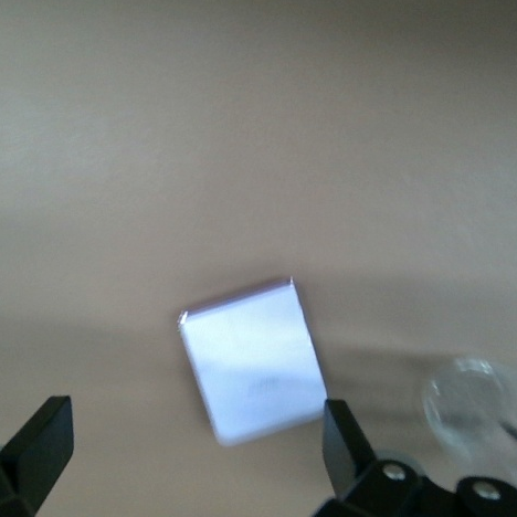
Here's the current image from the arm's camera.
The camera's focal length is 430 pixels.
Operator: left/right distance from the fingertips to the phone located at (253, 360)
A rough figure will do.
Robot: Right by 3 cm.
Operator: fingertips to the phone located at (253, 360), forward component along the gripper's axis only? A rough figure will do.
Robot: 10 cm.
